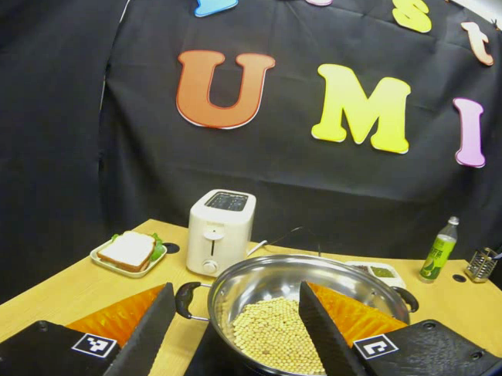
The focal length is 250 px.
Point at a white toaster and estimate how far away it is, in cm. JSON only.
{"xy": [220, 218], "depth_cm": 45.7}
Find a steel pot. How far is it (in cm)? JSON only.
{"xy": [262, 279], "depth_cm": 34.8}
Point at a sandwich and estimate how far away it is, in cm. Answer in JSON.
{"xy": [127, 253], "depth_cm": 45.1}
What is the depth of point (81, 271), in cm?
39.6
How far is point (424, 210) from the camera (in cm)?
68.3
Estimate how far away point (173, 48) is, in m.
0.726
